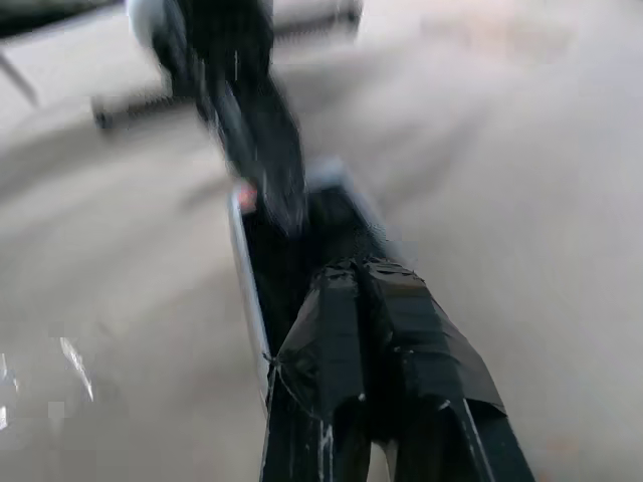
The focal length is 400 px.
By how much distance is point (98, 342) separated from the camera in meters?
0.153

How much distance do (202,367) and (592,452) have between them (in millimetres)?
116

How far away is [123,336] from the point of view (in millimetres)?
153

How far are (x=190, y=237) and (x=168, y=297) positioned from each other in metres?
0.033

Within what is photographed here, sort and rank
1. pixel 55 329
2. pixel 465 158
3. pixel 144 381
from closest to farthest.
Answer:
1. pixel 144 381
2. pixel 55 329
3. pixel 465 158

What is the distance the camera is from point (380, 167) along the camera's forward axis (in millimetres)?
195

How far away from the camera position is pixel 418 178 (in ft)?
0.611

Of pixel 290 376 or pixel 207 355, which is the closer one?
pixel 290 376

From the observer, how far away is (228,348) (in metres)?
0.140

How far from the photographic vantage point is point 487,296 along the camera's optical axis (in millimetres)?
137

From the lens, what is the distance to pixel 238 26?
0.150m

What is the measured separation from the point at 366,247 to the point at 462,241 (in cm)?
3.9

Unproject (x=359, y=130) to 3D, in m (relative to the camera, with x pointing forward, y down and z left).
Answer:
(0.222, -0.062, -0.024)

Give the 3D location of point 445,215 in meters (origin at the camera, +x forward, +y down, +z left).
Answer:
(0.167, -0.011, -0.055)

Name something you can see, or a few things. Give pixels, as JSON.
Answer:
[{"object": "phone", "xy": [252, 272]}]

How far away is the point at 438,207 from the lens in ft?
0.562

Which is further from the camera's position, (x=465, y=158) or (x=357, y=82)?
(x=357, y=82)

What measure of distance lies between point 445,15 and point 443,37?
1.54 inches
